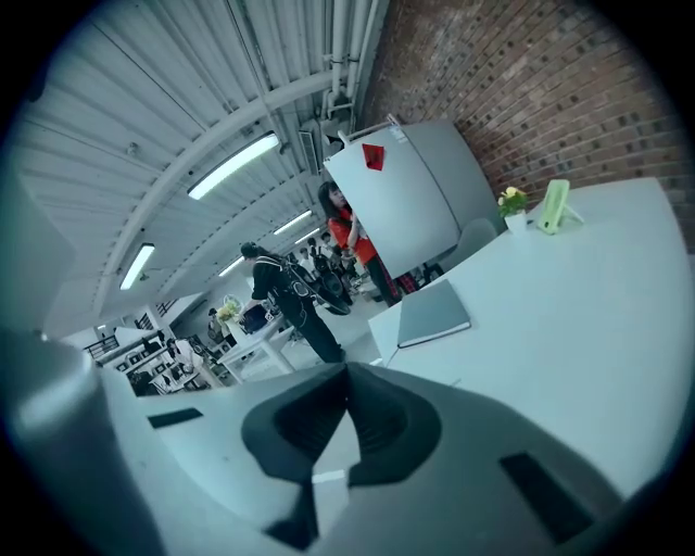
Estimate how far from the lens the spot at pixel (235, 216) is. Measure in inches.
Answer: Approximately 118.9in
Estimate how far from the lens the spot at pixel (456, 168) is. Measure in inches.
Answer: Approximately 34.2in
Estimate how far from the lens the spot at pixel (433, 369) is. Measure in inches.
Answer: Approximately 9.5in
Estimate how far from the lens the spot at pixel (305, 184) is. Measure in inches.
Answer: Approximately 139.3in
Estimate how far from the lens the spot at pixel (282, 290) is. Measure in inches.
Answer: Approximately 57.5in
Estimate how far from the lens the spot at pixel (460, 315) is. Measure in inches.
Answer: Approximately 11.9in
